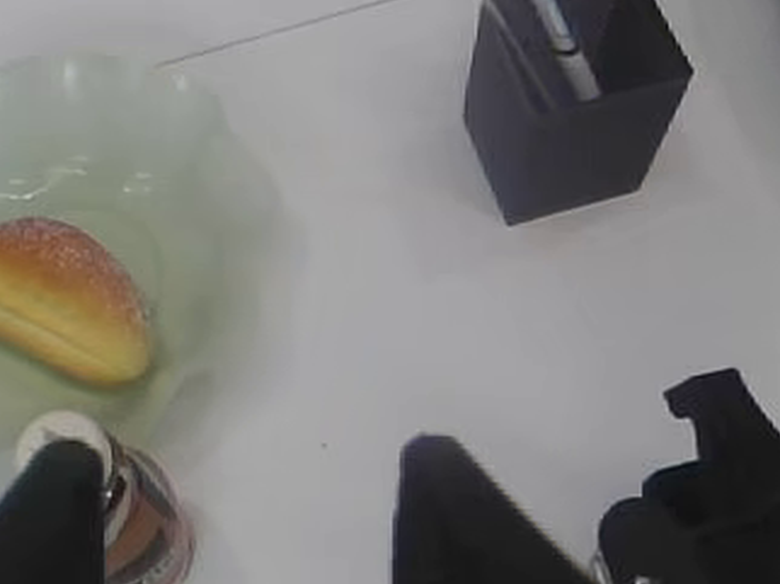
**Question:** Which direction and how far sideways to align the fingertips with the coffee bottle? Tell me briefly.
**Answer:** 35 millimeters left, more or less.

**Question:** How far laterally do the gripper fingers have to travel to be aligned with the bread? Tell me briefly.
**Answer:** Roughly 89 millimeters left for the bread.

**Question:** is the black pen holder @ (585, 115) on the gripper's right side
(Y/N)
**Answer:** Y.

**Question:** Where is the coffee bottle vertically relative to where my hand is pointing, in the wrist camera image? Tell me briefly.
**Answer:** 214 millimeters down.

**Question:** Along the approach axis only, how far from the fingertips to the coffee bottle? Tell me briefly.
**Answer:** 283 millimeters ahead.

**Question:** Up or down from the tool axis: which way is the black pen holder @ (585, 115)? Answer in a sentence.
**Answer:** Shift down.

